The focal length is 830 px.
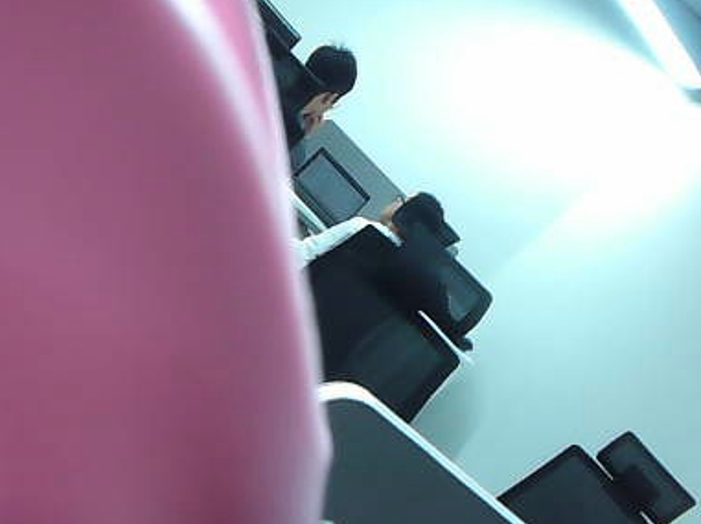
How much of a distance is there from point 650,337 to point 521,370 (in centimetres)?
49.3

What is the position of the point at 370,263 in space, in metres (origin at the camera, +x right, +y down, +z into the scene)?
(0.050, 0.004, 2.101)

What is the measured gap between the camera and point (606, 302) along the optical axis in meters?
3.362

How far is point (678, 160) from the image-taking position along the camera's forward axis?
3.540 metres

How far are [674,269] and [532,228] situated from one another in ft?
1.984

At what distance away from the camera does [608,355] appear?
3238 mm

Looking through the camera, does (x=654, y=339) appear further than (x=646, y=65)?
No

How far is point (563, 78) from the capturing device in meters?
3.640

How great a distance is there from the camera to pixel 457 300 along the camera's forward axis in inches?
76.41

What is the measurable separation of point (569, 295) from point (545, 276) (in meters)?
0.146

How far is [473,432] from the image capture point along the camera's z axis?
11.060 feet

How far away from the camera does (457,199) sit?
3644mm

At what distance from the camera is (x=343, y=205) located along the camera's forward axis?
3.474 meters

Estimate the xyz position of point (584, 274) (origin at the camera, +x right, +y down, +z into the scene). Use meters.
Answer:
(0.931, 0.051, 3.473)

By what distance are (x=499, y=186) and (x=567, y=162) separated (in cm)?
30.2

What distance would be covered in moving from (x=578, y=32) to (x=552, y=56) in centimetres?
14.4

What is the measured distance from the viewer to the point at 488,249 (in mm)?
3669

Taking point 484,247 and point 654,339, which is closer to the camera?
point 654,339

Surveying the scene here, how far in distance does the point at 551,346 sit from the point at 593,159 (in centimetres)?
85.6

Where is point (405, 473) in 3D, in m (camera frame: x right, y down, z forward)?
(0.036, 0.140, 0.562)
